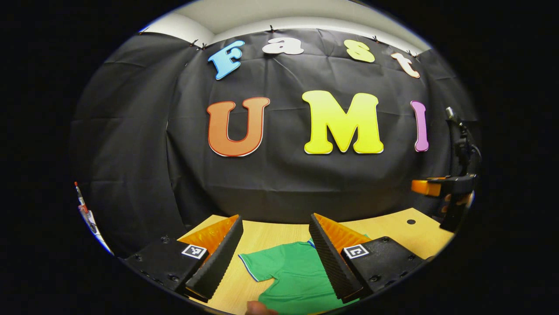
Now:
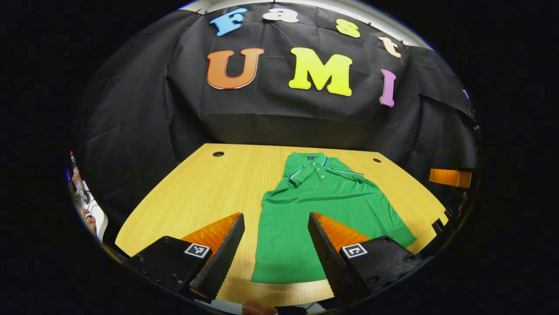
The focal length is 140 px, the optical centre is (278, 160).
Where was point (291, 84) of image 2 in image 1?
[307, 148]
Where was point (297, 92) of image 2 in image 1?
[316, 159]
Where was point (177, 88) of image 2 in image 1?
[178, 149]
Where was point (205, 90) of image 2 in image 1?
[207, 155]
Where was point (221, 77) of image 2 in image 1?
[223, 140]
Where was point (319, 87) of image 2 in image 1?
[343, 148]
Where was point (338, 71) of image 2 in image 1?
[365, 120]
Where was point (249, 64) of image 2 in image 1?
[253, 121]
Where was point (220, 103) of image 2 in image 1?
[224, 173]
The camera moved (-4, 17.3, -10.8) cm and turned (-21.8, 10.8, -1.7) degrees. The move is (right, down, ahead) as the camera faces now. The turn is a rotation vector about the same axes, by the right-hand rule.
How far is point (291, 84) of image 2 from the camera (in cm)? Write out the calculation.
In image 1: (307, 148)
Lens distortion: too large to triangulate
Estimated depth ≈ 57.0 cm
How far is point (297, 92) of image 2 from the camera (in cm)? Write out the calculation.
In image 1: (316, 159)
Lens distortion: too large to triangulate
Estimated depth ≈ 58.5 cm
